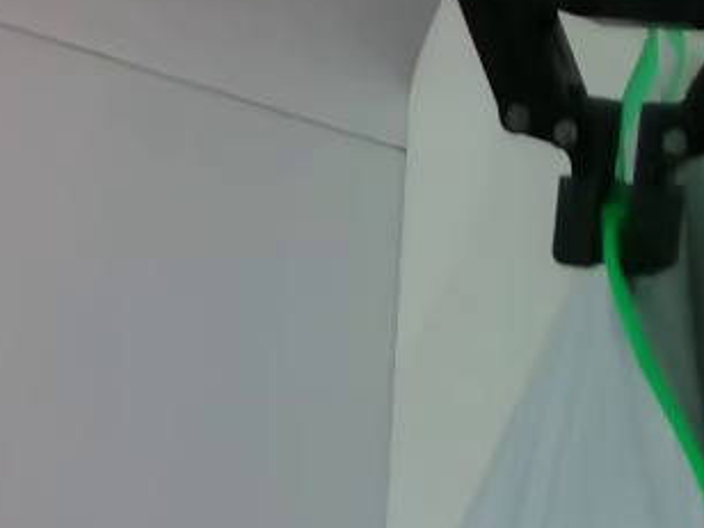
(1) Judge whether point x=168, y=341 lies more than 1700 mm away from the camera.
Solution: no
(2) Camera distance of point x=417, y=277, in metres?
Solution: 0.716 m
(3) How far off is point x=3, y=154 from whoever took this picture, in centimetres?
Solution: 72.9 cm
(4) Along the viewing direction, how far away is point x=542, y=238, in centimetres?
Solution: 51.5 cm
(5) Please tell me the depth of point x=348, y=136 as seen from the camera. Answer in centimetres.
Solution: 82.8 cm
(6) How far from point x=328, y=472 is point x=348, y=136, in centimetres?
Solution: 25.4 cm
